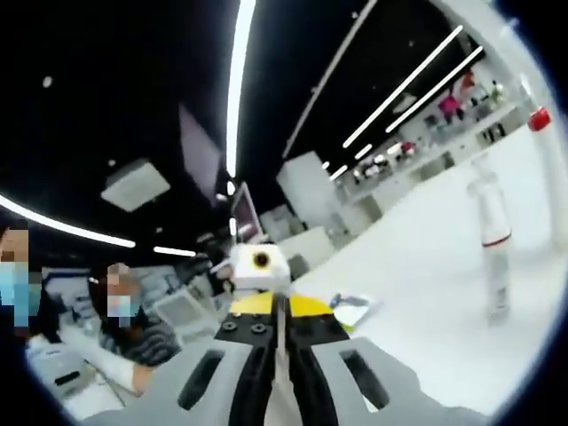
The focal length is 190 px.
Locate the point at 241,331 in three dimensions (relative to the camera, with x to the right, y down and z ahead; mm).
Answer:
(-18, 52, 69)

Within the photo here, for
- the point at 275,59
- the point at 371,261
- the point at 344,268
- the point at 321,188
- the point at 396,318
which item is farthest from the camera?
the point at 321,188

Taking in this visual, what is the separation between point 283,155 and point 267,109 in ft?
5.745

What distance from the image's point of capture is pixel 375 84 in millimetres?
2983

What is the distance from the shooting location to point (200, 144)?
737mm

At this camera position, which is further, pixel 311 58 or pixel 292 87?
pixel 292 87

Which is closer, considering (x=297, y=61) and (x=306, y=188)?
(x=297, y=61)

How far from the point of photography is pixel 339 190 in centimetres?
435.0

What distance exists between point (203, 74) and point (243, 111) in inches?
43.85

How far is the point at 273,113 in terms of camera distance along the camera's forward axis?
10.211 ft

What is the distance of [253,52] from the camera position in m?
1.712

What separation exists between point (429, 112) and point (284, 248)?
4.622 m

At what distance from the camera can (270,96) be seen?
266.0 centimetres

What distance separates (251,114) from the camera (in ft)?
9.568

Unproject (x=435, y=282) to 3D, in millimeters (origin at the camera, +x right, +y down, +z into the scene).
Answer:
(209, 96, 180)

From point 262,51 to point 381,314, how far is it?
106.22 inches

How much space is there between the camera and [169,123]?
2.019m

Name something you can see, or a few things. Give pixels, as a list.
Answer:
- red cap (539, 118)
